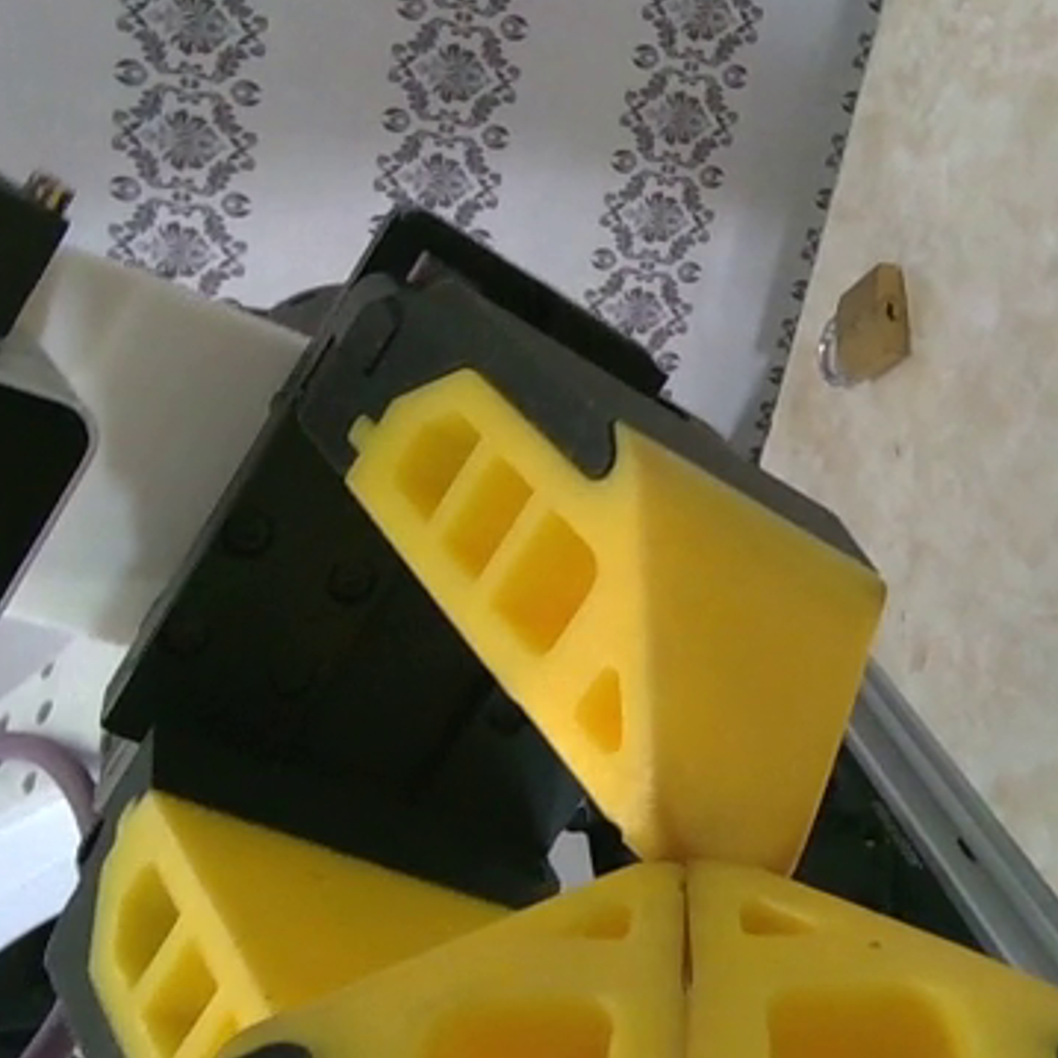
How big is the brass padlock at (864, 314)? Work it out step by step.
Real span: about 5.0 cm
Opposite edges: (864, 275), (864, 378)
Span in pixels = 378 - 275 = 103 px
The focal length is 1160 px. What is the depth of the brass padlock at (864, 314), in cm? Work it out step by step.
Depth = focal length * real span / span in pixels = 1160 * 5.0 / 103 = 56.3 cm
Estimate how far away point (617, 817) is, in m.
0.092
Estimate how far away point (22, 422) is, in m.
0.132
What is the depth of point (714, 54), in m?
0.672
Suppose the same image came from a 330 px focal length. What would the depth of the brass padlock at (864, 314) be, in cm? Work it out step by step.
Depth = focal length * real span / span in pixels = 330 * 5.0 / 103 = 16.0 cm
